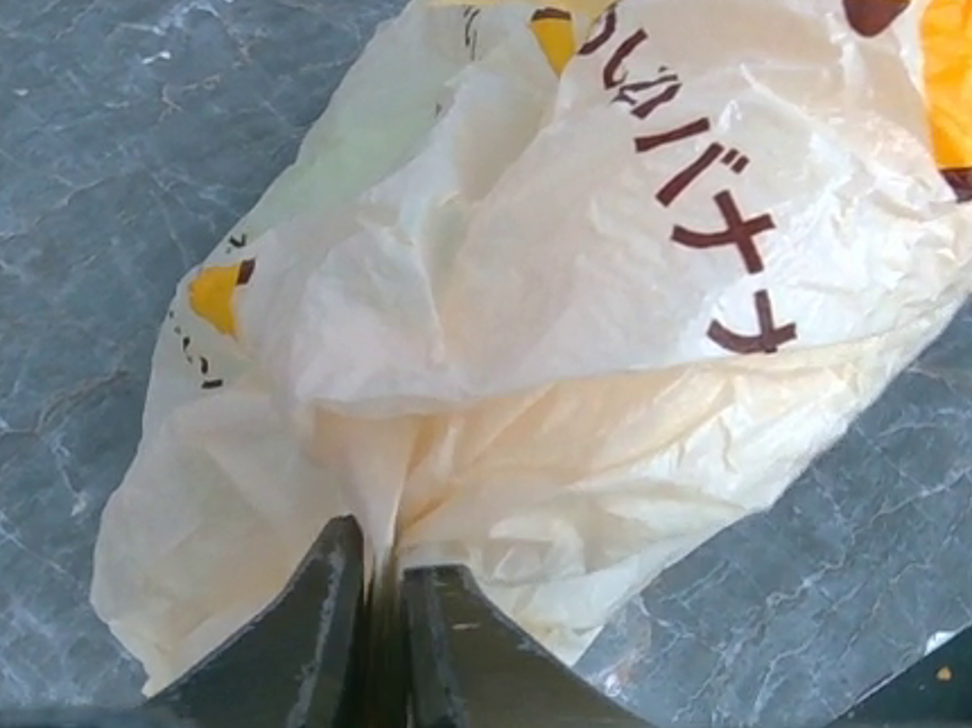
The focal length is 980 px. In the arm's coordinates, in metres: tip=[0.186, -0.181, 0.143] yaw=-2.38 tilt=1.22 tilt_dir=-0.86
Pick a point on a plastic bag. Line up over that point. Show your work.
Plastic bag: at (683, 157)
Going straight down, the gripper lands at: (384, 540)
Gap right in the image ~ 0.032 m
Gap up in the image ~ 0.039 m
Image right, in the arm's axes = (cos(yaw), sin(yaw)) = (cos(-2.38), sin(-2.38)) = (-0.724, -0.690)
Image up, in the arm's axes = (-sin(yaw), cos(yaw)) = (0.690, -0.724)
Move = gap right * image right + gap up * image up = 0.032 * (-0.724, -0.690) + 0.039 * (0.690, -0.724) = (0.004, -0.050) m
Target = tip + move = (0.186, -0.181) + (0.004, -0.050) = (0.190, -0.231) m
Distance to move = sqrt(0.004**2 + (-0.050)**2) = 0.050 m
Lined up before moving (within 0.02 m)? 0.050 >= 0.02, so no
